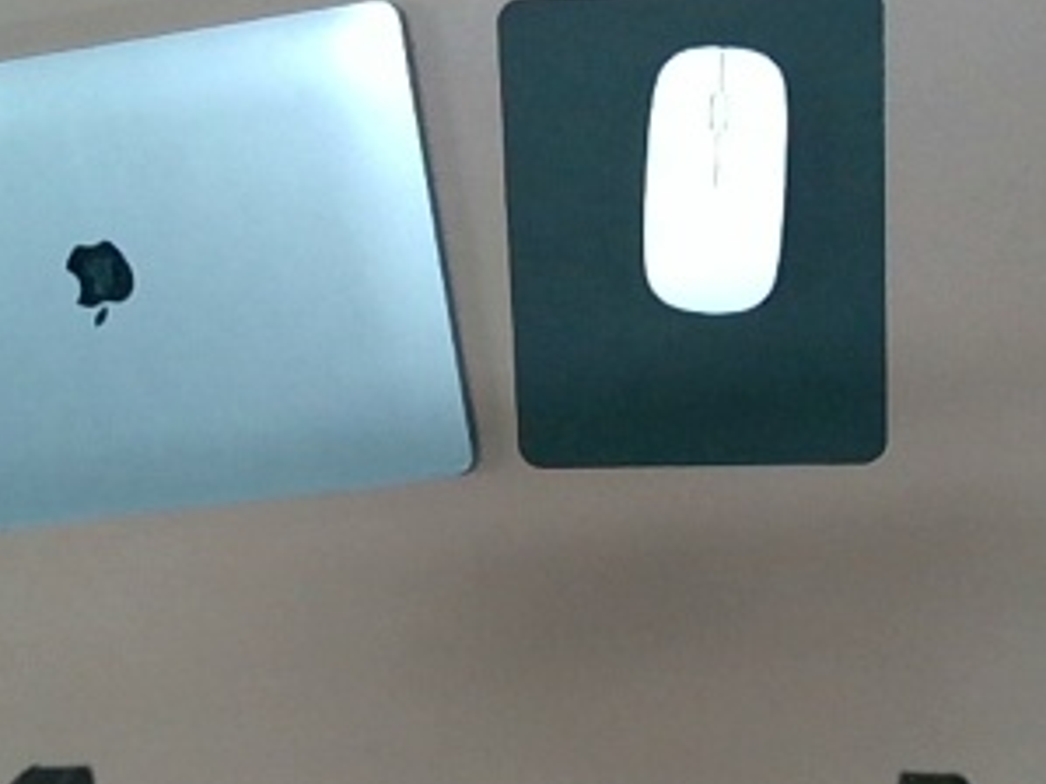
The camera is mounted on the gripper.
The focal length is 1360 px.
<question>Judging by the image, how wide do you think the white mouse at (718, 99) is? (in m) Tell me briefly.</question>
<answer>Approximately 0.058m.</answer>
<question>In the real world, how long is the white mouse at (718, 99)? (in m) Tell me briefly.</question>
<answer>About 0.114m, I think.</answer>
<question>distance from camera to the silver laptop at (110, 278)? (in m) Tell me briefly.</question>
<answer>The camera is 0.609m from the silver laptop at (110, 278).</answer>
